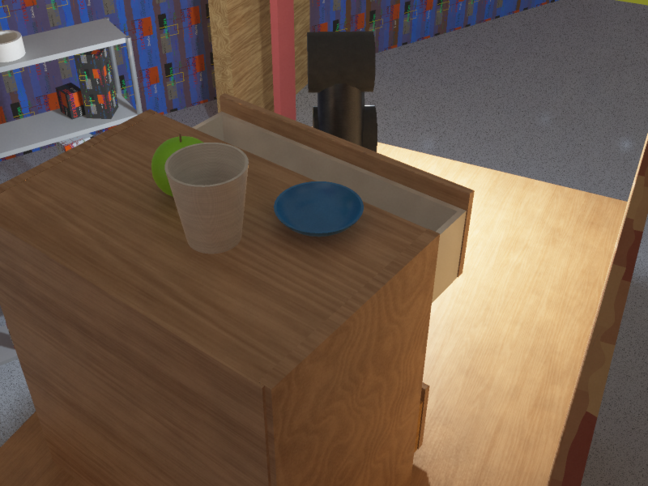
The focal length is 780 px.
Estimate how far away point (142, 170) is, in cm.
99.3
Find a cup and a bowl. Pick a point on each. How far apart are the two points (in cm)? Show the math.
Cup: pixel (209, 203), depth ≈ 80.8 cm
Bowl: pixel (318, 208), depth ≈ 92.2 cm
Offset in the image plane ≈ 11.2 cm
Depth offset = 92.2 - 80.8 = 11.4 cm
Distance = √(offset in the image plane² + depth offset²) = √(11.2² + 11.4²) = 16.0 cm
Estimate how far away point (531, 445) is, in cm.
125.6
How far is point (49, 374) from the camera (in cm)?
104.2
